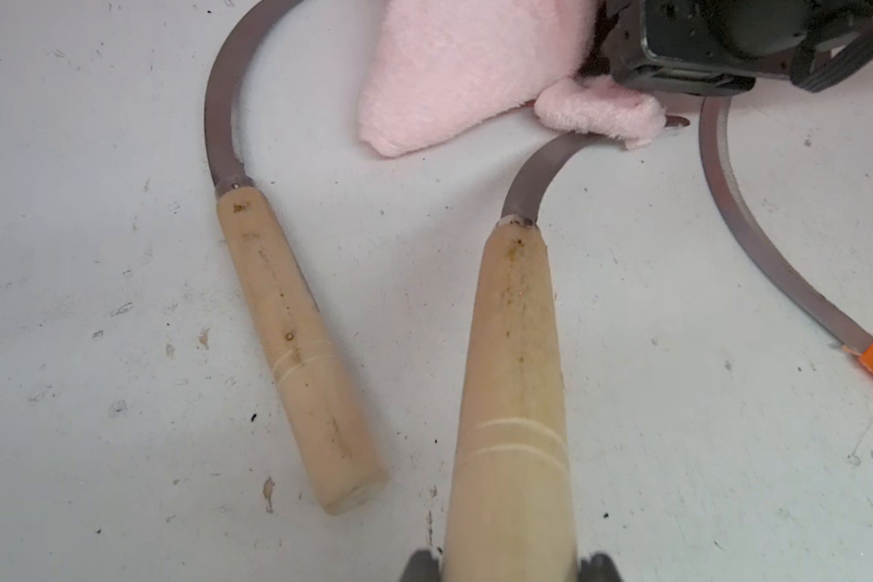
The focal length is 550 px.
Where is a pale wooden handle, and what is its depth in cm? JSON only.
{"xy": [316, 388], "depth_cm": 18.6}
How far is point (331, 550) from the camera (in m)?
0.182
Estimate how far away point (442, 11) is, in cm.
23.8
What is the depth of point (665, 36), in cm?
20.3
